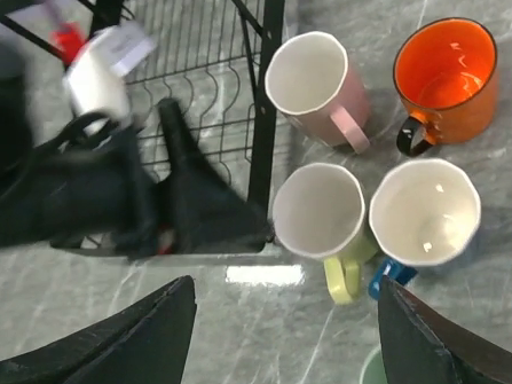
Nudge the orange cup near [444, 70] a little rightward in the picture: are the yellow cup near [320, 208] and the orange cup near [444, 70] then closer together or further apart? Further apart
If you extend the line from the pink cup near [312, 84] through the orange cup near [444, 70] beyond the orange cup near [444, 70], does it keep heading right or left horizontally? Right
